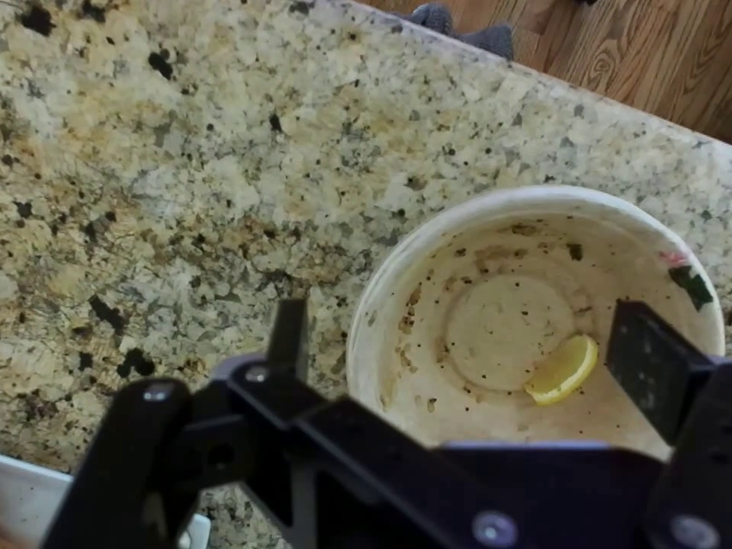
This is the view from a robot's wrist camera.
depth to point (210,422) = 11.0 cm.
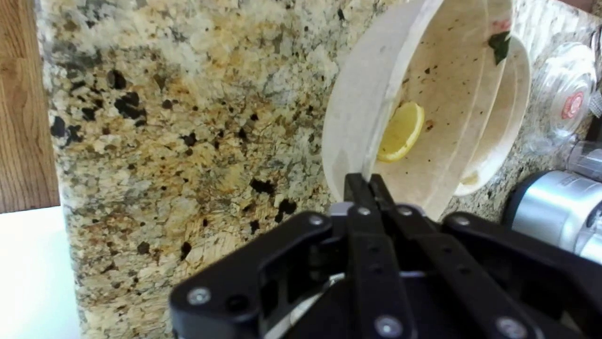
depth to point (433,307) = 8.5 cm.
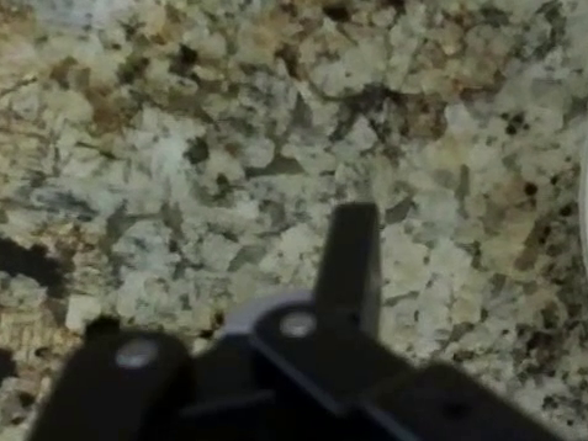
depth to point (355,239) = 14.2 cm.
